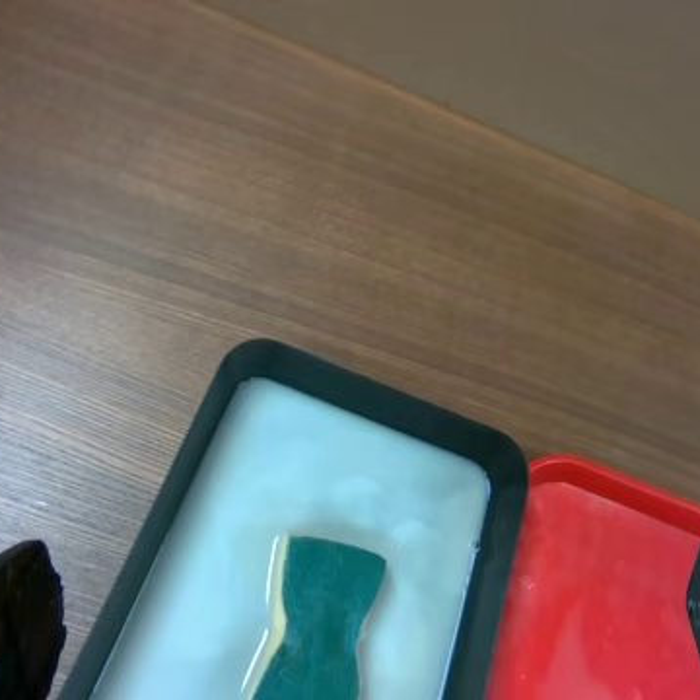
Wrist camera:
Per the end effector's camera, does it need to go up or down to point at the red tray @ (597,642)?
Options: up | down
down
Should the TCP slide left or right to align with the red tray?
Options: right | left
right
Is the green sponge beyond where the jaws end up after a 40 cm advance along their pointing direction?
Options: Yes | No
No
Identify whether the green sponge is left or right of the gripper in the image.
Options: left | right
left
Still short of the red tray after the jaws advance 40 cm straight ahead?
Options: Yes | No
No
